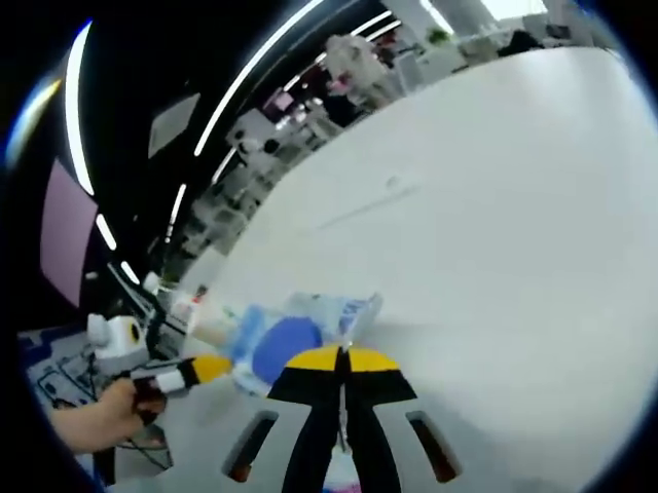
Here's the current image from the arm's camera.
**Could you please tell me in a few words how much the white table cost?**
Sorry, the photo can't tell.

**What distance is point 439,250 from the camera at? Answer in a sentence.**
From the lens, point 439,250 is about 6.5 in away.

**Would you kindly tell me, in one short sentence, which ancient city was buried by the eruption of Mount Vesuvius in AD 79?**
The Roman city of Pompeii was buried by that eruption.

**Please report the distance between the lens and the point at 183,304. Answer in a sentence.**
In this image, the depth of the point at 183,304 is roughly 10.9 in.

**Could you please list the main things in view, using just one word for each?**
Gripper, table, hand, packaging, lights, people

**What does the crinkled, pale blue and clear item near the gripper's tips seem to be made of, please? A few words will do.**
Thin, flexible plastic

